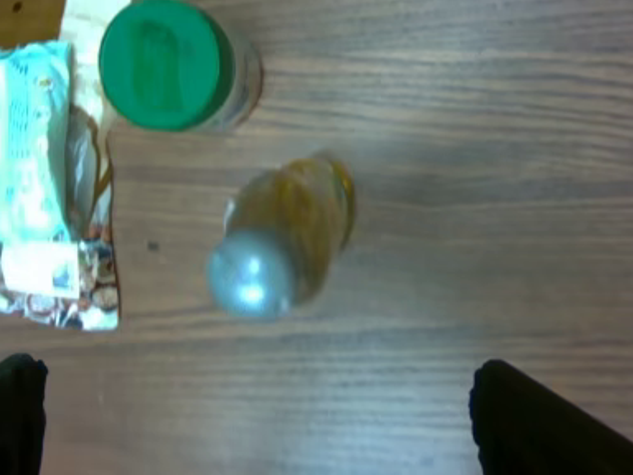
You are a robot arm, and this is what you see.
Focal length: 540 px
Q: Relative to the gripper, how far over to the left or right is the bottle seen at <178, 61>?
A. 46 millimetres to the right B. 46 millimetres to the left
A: B
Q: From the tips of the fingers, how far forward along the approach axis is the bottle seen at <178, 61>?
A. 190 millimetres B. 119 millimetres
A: A
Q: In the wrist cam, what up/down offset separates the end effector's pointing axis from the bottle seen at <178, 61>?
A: 19 millimetres up.
